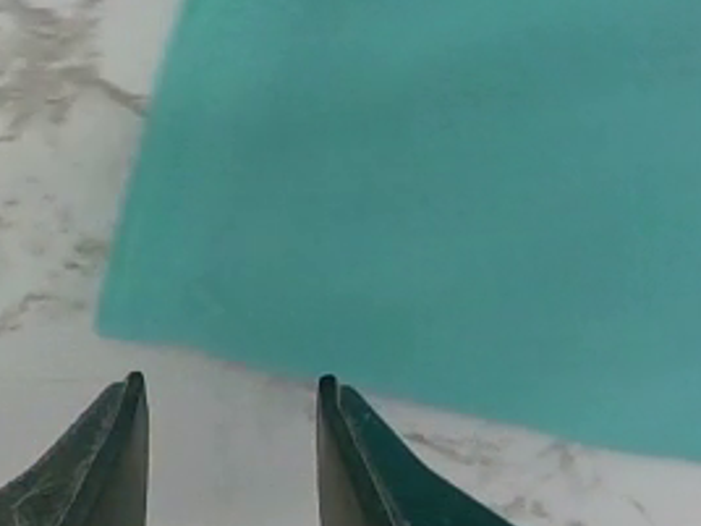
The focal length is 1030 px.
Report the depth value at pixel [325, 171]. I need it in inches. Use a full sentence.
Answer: Relative to the camera, pixel [325, 171] sits at a depth of 7.5 in.
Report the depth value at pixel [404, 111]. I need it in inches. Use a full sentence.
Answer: Relative to the camera, pixel [404, 111] sits at a depth of 7.5 in.
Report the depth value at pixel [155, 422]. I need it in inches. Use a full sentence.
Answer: Relative to the camera, pixel [155, 422] sits at a depth of 7.9 in.
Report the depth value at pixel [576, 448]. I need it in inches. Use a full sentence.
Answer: Relative to the camera, pixel [576, 448] sits at a depth of 9.2 in.
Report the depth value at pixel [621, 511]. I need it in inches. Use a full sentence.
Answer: Relative to the camera, pixel [621, 511] sits at a depth of 9.7 in.
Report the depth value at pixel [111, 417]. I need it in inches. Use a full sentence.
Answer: Relative to the camera, pixel [111, 417] sits at a depth of 5.1 in.
